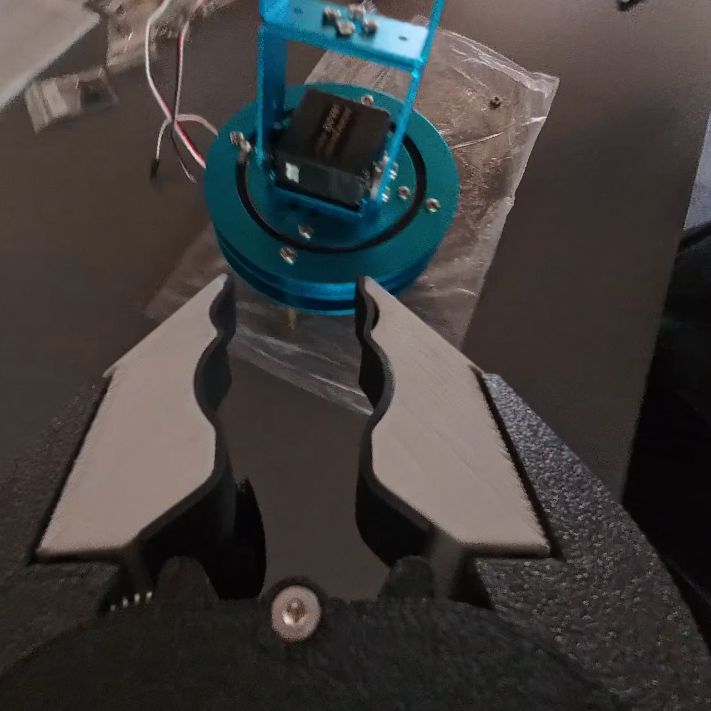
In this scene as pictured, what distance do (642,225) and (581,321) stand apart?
0.089m

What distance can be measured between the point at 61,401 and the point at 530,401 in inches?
10.10

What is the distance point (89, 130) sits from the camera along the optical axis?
285 mm

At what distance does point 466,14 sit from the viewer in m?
0.366

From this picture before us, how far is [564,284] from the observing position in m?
0.291

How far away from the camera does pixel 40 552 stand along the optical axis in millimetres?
59

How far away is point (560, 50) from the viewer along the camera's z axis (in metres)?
0.363

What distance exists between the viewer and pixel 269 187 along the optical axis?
200 mm

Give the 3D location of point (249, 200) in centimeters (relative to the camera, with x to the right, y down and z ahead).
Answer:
(-5.0, -7.2, 19.8)

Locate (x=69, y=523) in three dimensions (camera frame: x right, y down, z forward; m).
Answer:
(-0.042, 0.024, 0.062)

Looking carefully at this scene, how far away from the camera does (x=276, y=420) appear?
24.1 centimetres

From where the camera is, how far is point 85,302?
0.246 m

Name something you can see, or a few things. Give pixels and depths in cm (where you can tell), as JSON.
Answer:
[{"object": "clear plastic bag", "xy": [484, 114]}, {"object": "black servo", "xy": [331, 148], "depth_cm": 17.9}]

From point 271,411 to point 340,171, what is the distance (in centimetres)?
12.9

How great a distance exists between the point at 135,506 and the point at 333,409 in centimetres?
18.2
